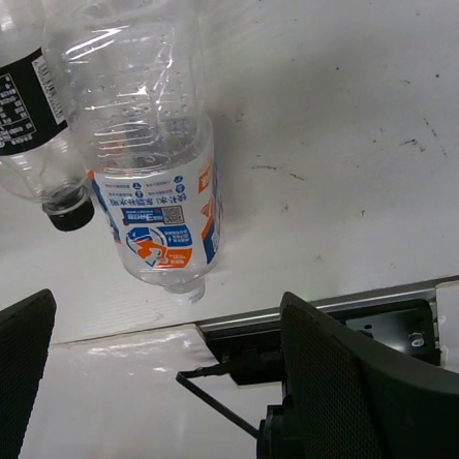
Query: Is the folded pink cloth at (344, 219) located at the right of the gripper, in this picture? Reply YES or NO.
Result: not in frame
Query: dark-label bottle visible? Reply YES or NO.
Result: YES
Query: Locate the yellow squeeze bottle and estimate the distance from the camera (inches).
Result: not in frame
